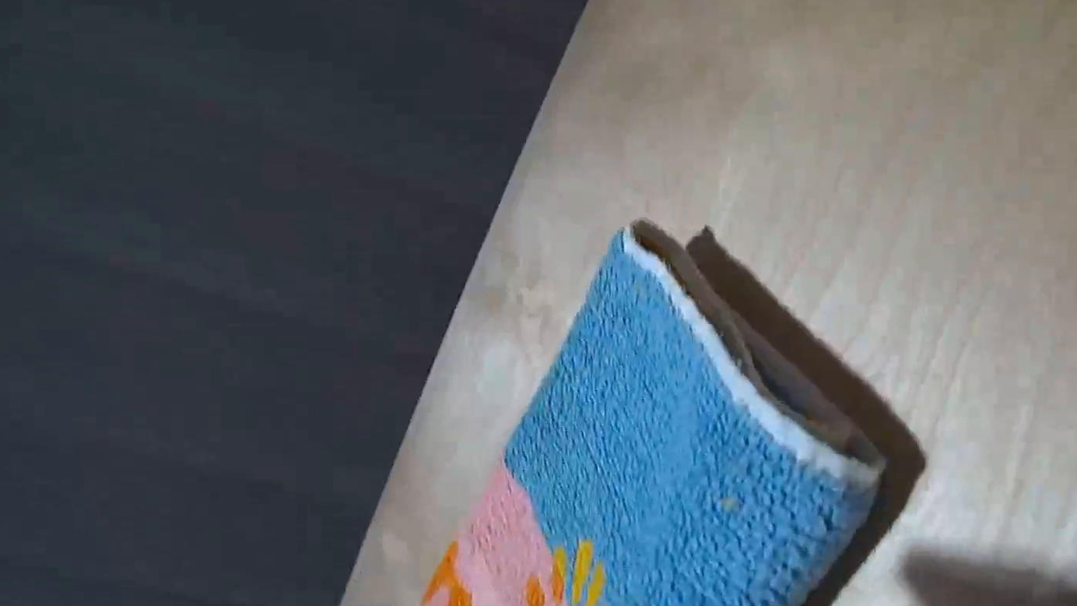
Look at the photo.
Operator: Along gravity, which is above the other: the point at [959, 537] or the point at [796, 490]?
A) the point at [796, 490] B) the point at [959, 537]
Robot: A
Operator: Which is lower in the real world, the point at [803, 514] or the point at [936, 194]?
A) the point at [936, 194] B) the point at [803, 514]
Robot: A
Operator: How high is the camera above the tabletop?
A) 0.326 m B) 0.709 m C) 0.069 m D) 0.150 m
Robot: D
